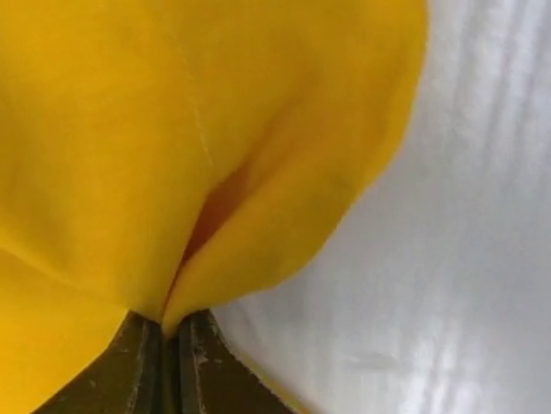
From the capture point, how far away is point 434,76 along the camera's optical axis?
0.115 metres

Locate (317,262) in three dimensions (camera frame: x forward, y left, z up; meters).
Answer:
(0.137, -0.008, -0.011)

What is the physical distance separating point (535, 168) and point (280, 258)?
0.161ft

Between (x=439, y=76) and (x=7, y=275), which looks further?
(x=7, y=275)

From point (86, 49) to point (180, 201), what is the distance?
3.3cm

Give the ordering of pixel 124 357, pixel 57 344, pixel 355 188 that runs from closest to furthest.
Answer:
pixel 124 357, pixel 355 188, pixel 57 344

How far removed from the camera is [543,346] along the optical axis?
14.3cm

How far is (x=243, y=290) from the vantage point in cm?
13.8

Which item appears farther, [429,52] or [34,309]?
[34,309]

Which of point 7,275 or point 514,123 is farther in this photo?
point 7,275

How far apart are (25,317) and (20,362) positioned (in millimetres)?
16

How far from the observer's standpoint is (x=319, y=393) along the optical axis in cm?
15.7

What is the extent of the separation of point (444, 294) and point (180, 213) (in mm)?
56

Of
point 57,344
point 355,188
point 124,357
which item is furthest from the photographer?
point 57,344

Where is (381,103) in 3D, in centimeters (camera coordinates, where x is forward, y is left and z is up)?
(11.6, -1.8, 1.8)

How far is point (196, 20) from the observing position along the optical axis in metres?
0.113

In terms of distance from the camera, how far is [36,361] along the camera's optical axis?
0.154 meters

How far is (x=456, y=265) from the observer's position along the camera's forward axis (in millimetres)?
135

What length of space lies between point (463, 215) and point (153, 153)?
5.9 cm

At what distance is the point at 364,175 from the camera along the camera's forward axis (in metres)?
0.123

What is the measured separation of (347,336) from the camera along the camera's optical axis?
147mm

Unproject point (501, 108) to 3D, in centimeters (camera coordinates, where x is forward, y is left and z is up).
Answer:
(11.7, -3.8, 1.7)

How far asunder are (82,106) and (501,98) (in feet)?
0.242
